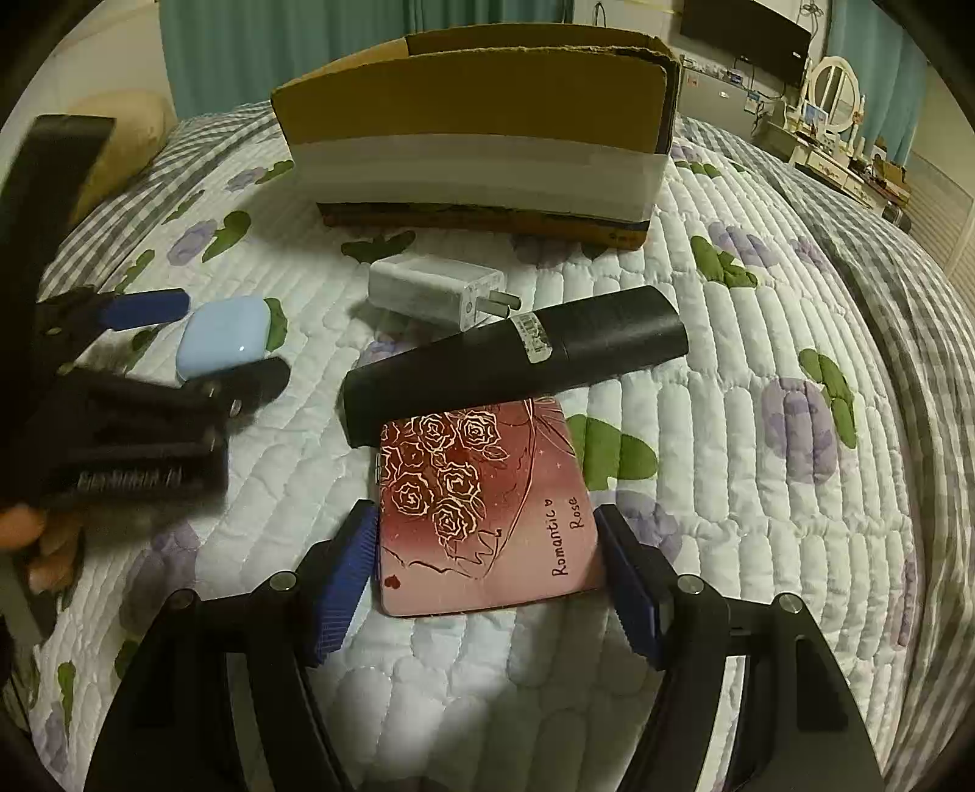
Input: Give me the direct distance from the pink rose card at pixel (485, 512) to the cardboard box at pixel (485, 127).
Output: Around 6.4 in
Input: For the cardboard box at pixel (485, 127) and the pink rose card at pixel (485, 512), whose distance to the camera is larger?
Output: The cardboard box
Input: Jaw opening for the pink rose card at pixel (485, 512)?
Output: Around 2.5 in
